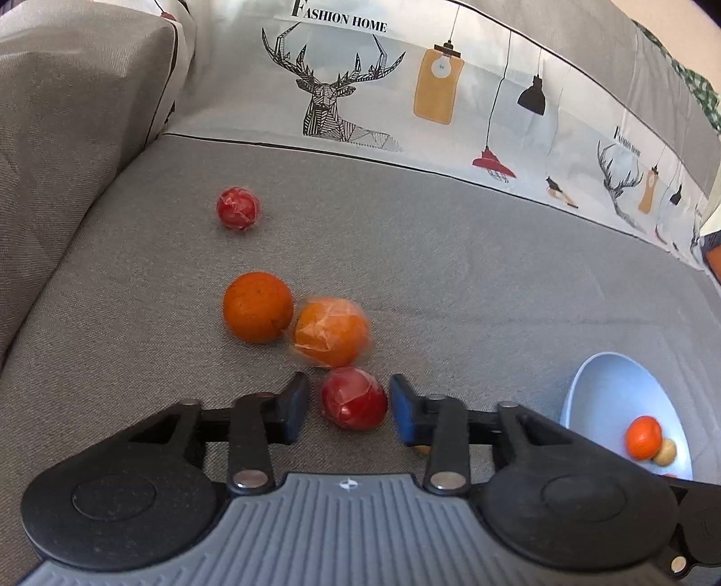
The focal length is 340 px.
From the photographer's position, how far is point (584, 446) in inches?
2.43

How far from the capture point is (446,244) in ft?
0.942

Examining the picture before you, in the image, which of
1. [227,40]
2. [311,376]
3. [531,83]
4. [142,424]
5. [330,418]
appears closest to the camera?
[142,424]

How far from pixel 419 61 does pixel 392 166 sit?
0.185 m

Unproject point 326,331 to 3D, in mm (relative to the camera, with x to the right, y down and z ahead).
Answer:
(-12, 14, 161)

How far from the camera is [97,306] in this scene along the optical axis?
0.493 ft

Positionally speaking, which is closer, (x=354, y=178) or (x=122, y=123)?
(x=122, y=123)

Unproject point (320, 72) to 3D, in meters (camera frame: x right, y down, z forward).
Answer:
(-0.042, -0.301, 0.367)

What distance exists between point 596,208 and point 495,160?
236 millimetres

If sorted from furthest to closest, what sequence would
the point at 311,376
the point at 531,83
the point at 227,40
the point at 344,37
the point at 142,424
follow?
the point at 531,83
the point at 344,37
the point at 227,40
the point at 311,376
the point at 142,424

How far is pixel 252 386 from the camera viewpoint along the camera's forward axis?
0.537ft

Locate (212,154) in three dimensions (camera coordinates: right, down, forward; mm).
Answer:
(-137, -144, 287)

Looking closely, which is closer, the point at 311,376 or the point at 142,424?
the point at 142,424

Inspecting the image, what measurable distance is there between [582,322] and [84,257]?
41.2cm

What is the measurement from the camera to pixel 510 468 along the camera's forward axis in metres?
0.060

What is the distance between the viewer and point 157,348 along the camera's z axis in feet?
0.515

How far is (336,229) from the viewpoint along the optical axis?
26.2cm

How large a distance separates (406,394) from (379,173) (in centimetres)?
28.0

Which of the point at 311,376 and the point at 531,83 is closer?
the point at 311,376

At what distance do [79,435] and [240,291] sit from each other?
0.113 metres

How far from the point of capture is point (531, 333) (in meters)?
0.245

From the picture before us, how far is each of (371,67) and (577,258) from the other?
364 millimetres

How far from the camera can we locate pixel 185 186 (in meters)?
0.244
